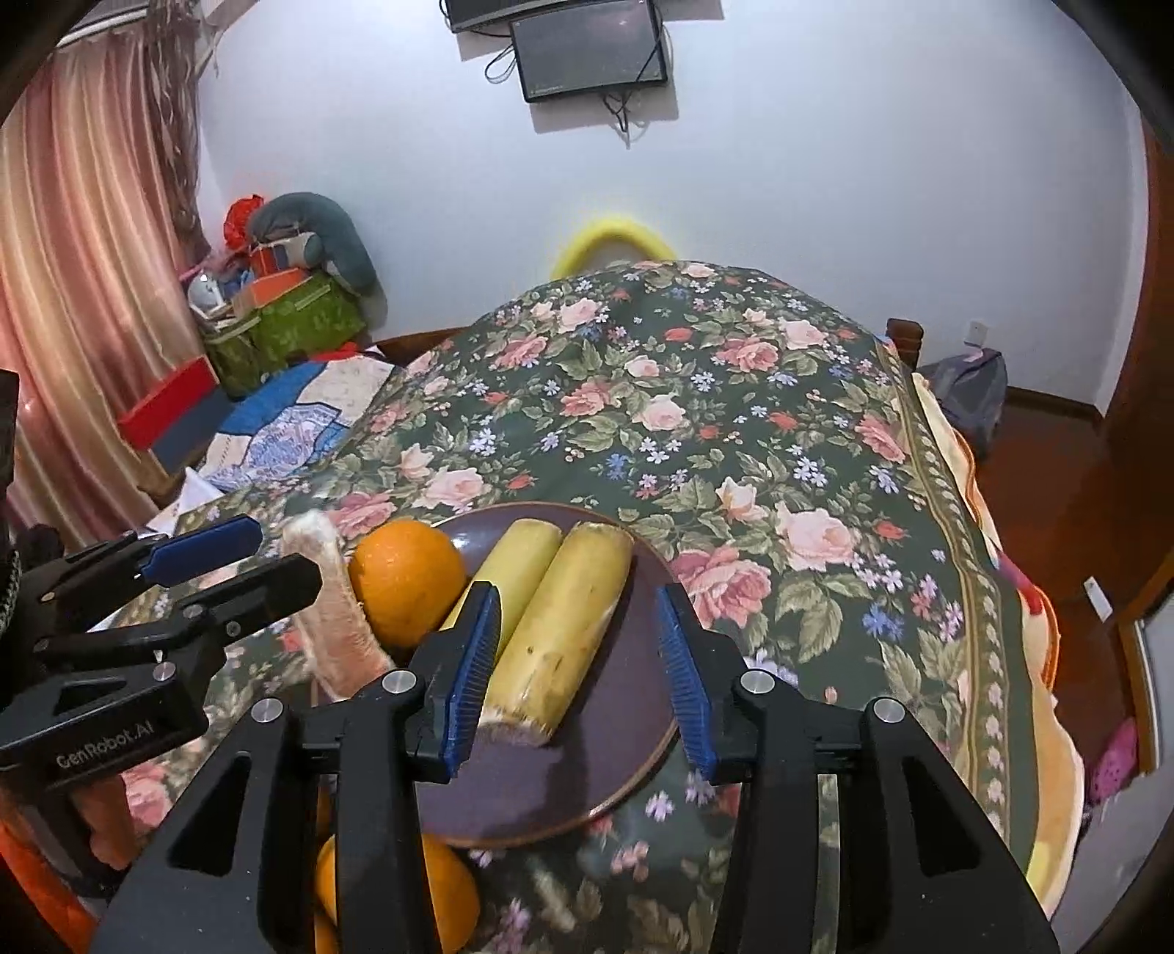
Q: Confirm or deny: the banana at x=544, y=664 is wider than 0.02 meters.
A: Yes.
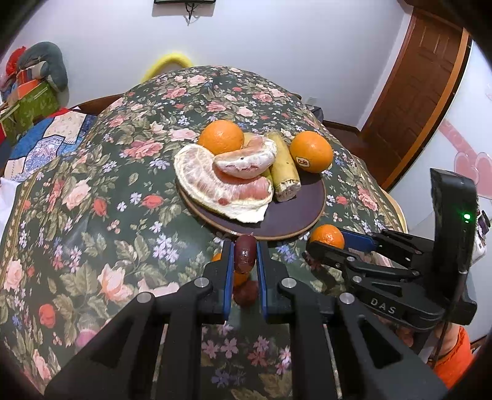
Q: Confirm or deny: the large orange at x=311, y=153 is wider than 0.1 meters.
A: No.
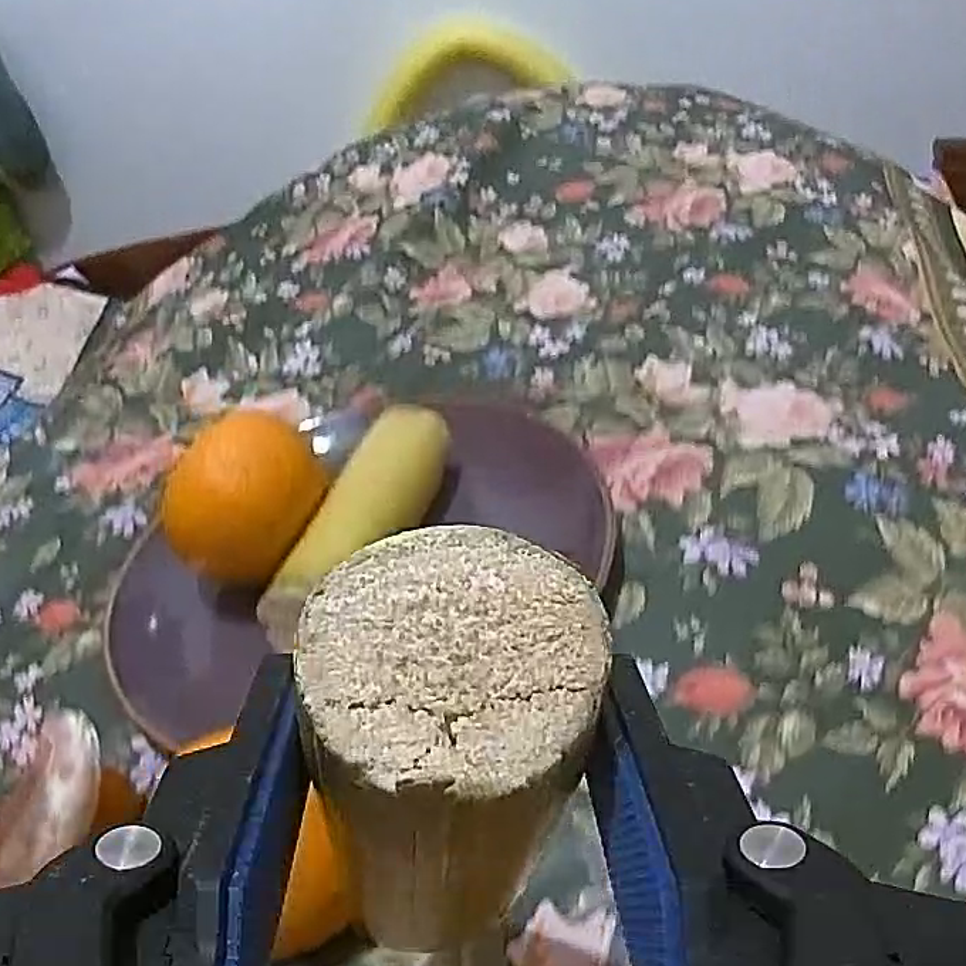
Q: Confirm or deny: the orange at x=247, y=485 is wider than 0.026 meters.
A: Yes.
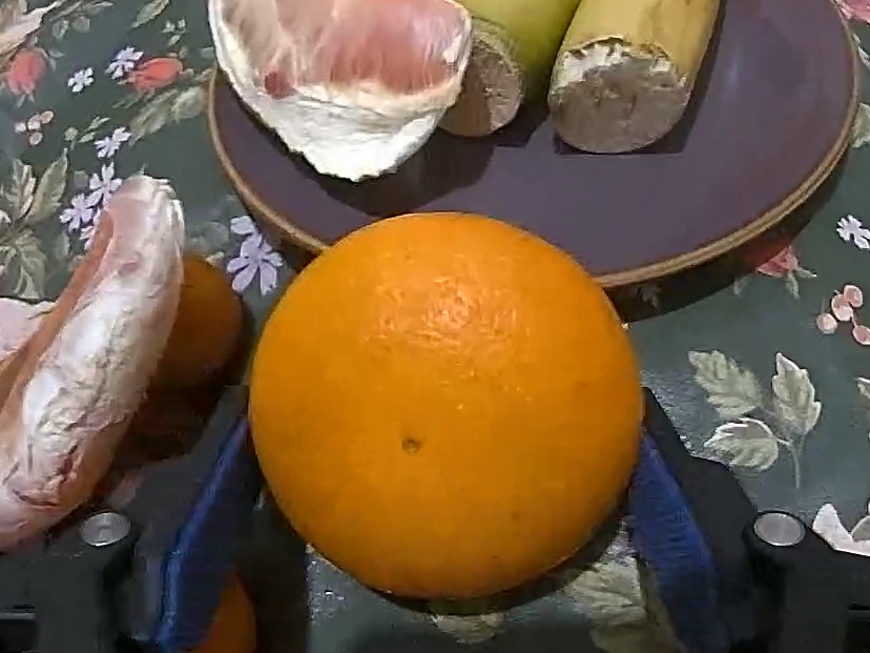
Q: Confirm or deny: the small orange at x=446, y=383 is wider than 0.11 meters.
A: No.
